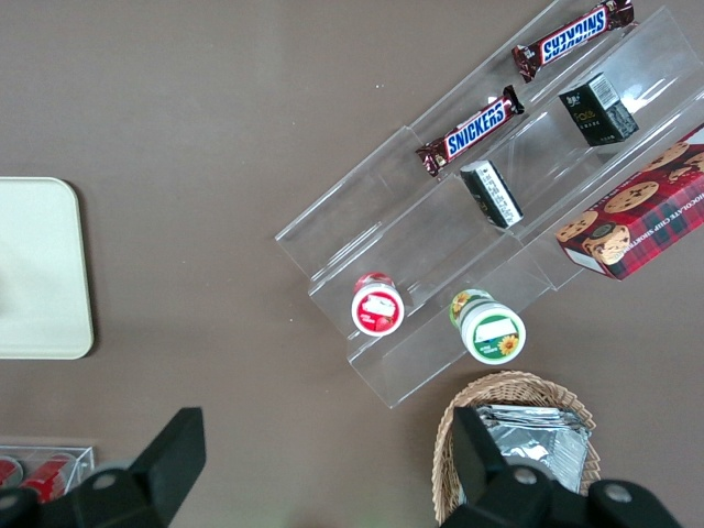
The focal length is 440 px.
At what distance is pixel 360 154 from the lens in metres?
0.567

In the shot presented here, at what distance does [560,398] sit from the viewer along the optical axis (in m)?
0.585

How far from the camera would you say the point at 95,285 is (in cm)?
59.4

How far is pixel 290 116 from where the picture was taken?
0.554 metres

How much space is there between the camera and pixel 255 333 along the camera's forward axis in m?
0.611

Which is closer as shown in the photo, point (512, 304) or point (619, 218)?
point (619, 218)

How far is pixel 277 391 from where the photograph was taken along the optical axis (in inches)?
24.73

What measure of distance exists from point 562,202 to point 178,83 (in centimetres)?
48.9

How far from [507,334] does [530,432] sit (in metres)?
0.271

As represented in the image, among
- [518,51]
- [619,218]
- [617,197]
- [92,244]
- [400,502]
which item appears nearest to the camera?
[619,218]

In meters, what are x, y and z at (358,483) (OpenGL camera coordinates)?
(-0.001, -0.334, -0.657)

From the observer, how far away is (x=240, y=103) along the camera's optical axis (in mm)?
550

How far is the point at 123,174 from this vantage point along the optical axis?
0.564 meters

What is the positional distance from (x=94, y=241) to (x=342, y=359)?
369 millimetres

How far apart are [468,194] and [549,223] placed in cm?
11.2

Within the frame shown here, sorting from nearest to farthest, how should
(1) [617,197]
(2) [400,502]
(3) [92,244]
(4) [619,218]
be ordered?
(4) [619,218]
(1) [617,197]
(3) [92,244]
(2) [400,502]

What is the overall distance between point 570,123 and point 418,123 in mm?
193

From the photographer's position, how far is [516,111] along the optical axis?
49.5 centimetres

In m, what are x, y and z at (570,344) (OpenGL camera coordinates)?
(0.299, -0.119, -0.621)

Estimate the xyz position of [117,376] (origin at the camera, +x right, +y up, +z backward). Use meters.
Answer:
(-0.342, -0.165, -0.622)

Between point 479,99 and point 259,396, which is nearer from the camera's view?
point 479,99

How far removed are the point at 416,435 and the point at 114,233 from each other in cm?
50.5

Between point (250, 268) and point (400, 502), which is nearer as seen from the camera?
point (250, 268)
